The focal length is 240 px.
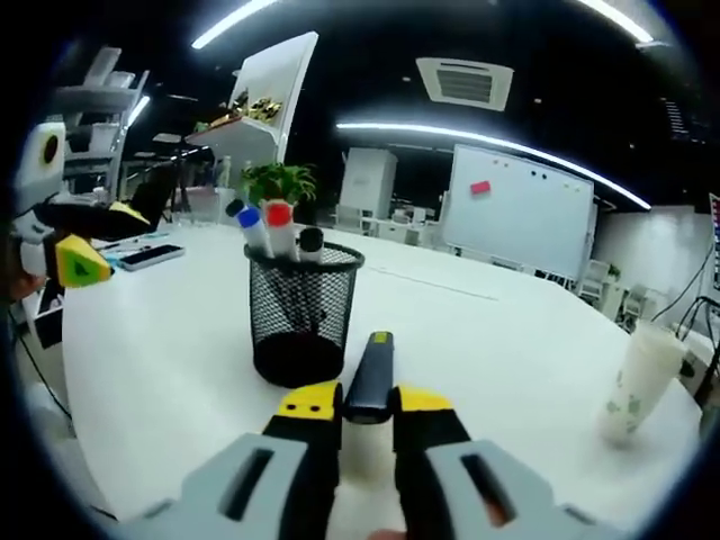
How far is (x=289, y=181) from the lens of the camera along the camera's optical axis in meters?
0.88

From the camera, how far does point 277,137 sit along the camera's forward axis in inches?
43.52

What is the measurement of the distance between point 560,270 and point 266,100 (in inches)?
73.94

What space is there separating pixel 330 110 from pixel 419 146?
8.534 ft

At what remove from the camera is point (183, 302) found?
229mm

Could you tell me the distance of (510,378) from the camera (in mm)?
194

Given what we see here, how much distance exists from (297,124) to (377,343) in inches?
203.50

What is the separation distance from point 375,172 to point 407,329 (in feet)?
19.24

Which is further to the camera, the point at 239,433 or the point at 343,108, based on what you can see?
the point at 343,108

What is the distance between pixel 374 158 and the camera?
550.9cm

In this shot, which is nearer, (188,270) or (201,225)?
(188,270)

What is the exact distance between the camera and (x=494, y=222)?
1.15 m

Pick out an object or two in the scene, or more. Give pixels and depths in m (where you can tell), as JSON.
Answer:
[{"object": "black mesh pen holder", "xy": [300, 314]}, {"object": "dark laser pointer", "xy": [370, 372], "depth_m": 0.133}]

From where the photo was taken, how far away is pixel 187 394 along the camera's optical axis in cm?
11.2

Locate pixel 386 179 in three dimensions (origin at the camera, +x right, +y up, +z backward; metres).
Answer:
(0.398, 2.338, -5.770)

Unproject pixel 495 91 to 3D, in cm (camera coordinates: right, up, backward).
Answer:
(134.2, 192.7, -173.4)

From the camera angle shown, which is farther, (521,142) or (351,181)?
(351,181)

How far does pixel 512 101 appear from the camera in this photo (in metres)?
2.08
